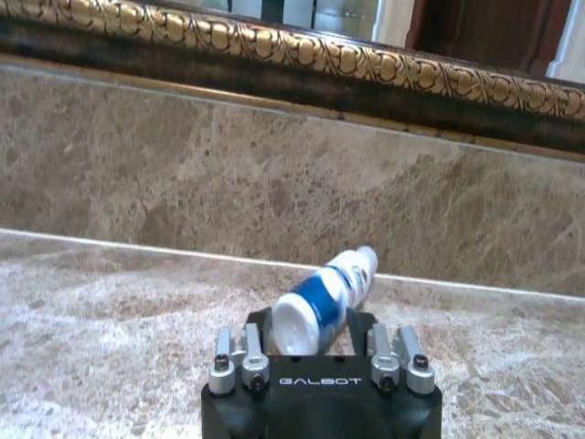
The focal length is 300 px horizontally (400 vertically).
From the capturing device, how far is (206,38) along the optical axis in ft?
0.870

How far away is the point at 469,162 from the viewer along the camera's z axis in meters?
0.320

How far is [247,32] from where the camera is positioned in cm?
26.6

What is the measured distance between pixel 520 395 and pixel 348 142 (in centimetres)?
21.3

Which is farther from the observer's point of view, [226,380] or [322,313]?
[322,313]

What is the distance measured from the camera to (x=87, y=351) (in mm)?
196

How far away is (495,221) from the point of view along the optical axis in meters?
0.338

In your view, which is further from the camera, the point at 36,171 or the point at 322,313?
the point at 36,171

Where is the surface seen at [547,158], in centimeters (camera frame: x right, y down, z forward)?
(27.9, -5.6, 32.6)

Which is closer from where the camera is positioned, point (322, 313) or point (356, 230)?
point (322, 313)

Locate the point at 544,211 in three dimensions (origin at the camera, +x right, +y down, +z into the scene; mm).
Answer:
(286, -12, 339)

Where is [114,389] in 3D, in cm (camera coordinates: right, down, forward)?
(-10.8, 7.3, 17.7)

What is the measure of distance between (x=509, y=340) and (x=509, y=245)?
0.352 feet

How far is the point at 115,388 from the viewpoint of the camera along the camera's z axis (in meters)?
0.177

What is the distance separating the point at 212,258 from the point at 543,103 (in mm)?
360

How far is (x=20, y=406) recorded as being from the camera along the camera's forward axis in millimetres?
160

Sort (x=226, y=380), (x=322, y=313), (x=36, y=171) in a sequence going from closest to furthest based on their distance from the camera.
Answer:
(x=226, y=380), (x=322, y=313), (x=36, y=171)

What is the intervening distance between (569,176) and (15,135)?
0.577 metres

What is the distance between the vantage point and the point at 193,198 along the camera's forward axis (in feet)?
1.012

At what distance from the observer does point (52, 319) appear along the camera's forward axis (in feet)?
0.706

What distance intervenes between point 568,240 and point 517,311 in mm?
101

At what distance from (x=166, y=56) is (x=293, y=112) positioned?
124mm

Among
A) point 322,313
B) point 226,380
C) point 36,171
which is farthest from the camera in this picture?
point 36,171
